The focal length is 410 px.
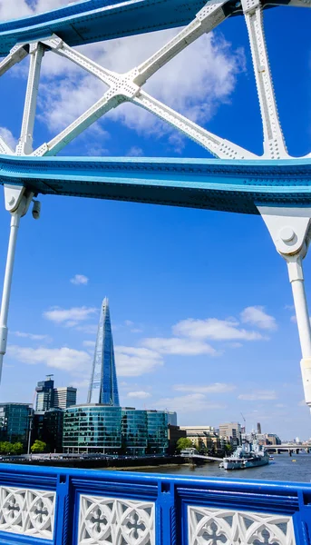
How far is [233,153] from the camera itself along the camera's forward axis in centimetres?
491

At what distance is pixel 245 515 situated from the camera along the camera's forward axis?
8.63ft

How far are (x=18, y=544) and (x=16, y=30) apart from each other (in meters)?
8.56

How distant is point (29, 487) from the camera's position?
142 inches

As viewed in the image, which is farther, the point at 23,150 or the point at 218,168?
the point at 23,150

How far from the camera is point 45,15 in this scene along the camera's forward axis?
766cm

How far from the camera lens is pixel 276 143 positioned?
4691 millimetres

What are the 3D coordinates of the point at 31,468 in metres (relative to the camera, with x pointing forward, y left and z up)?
(3.66, 1.11, -1.75)

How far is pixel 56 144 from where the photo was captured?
647 centimetres

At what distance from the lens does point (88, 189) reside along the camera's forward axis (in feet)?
19.7

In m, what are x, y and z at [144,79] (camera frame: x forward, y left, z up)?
(6.29, 0.17, 2.97)

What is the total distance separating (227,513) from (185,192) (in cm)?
359

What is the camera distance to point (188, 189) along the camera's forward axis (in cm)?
506

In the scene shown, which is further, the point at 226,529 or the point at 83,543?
the point at 83,543

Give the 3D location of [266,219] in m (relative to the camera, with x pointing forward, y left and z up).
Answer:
(4.55, -1.24, 0.59)

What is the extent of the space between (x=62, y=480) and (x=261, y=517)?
168cm

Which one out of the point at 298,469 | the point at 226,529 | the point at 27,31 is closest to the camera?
the point at 226,529

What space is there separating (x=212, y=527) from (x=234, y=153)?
12.6ft

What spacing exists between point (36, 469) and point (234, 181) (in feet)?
11.8

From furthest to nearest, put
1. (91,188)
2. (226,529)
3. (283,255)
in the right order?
(91,188) > (283,255) > (226,529)

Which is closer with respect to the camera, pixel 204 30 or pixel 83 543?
pixel 83 543

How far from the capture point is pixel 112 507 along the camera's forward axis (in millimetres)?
3117

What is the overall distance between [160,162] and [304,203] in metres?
1.83
